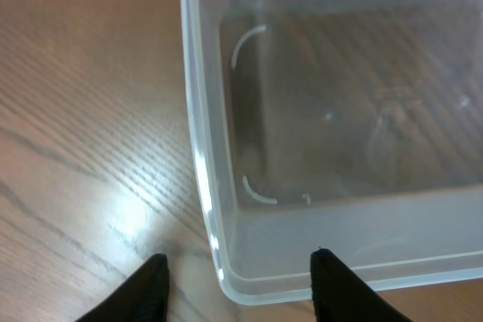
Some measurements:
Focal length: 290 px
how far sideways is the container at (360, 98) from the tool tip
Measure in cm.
right: 9.3
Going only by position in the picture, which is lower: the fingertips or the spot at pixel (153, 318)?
the spot at pixel (153, 318)
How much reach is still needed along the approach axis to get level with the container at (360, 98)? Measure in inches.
6.8
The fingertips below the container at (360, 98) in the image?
yes
